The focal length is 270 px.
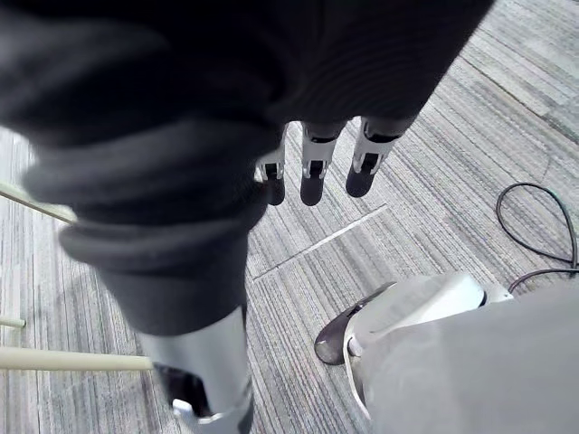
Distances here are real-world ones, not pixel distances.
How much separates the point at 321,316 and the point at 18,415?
75.3 cm

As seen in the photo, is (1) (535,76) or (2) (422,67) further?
(1) (535,76)

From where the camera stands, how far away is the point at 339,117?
0.261 ft

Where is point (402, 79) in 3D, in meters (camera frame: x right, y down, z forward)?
(0.030, -0.037, 0.067)

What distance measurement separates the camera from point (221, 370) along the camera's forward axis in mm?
73

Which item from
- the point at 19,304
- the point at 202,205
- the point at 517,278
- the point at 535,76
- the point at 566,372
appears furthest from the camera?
the point at 19,304

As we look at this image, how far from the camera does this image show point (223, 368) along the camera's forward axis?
73 mm

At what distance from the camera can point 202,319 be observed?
6.4cm

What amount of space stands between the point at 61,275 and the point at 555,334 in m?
0.960

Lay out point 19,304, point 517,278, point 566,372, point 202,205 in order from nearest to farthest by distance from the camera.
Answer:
point 202,205
point 566,372
point 517,278
point 19,304

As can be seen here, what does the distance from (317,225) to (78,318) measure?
2.041 feet

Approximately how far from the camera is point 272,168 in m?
0.153

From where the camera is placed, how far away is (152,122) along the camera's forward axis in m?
0.045

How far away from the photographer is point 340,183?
1.937 ft

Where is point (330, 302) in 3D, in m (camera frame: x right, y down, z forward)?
(0.090, 0.138, 0.506)

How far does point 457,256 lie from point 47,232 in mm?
1076

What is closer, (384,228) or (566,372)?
(566,372)

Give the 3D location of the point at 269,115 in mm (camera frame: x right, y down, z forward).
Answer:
(-3, -24, 59)

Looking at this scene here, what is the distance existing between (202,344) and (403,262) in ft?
1.610

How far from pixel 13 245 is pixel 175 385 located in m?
1.149

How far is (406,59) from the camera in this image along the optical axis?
0.061 meters

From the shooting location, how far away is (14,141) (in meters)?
1.109

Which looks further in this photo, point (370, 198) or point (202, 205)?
point (370, 198)
